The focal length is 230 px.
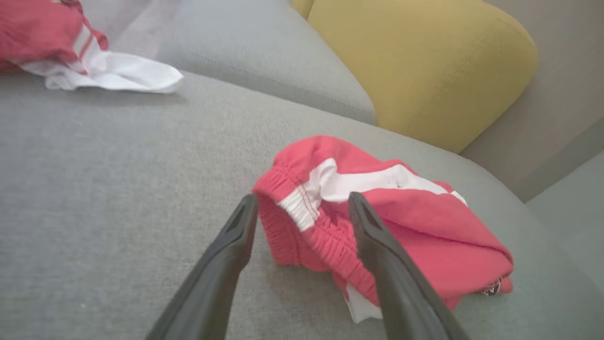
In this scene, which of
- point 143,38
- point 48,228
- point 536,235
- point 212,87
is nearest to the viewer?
point 48,228

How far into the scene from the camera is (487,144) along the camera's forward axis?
715mm

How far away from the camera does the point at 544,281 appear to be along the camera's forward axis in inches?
11.87

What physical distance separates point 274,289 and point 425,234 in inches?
4.15

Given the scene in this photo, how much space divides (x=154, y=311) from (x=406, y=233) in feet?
0.500

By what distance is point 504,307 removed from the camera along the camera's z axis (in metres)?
0.227

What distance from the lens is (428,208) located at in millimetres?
148

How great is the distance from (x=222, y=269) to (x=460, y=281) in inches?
5.18

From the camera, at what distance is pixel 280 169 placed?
0.409 ft

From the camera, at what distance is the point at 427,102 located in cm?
60.3

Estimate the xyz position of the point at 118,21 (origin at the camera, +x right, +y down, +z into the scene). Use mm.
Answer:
(-906, -784, 1083)

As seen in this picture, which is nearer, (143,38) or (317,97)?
(317,97)

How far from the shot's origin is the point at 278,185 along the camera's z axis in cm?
11.8

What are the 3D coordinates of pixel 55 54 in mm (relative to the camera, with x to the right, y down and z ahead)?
(-195, -99, 170)

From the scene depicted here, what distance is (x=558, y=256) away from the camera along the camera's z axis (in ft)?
1.267

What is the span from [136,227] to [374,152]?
11.51 inches

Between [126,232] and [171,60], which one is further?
[171,60]

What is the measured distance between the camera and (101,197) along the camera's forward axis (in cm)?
13.9

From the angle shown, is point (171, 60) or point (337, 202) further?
point (171, 60)

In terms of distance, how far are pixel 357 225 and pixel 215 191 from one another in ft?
0.400

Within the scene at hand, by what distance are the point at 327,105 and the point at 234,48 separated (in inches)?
9.52

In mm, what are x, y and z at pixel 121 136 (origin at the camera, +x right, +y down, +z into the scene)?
(-140, -34, 175)

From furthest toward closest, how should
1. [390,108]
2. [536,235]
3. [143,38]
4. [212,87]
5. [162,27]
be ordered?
[162,27] > [143,38] > [390,108] > [536,235] > [212,87]
